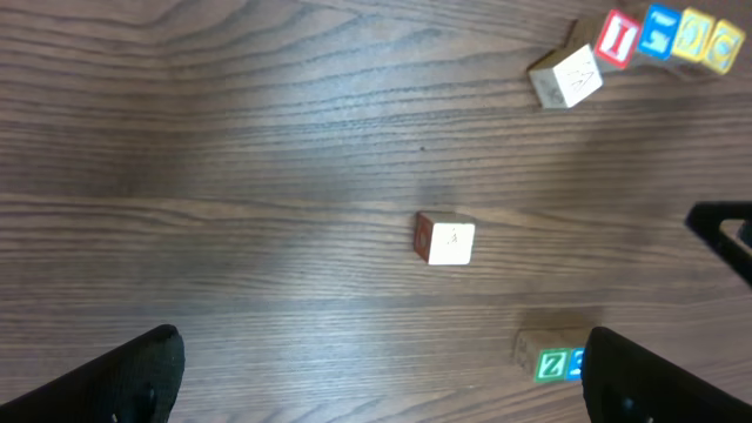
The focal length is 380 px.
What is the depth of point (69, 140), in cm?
21.2
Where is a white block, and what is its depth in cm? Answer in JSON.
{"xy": [565, 76], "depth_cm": 24.9}
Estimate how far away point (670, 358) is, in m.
0.396
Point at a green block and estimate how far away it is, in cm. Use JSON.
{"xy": [555, 357], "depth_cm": 30.9}
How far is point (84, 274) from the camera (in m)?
0.231
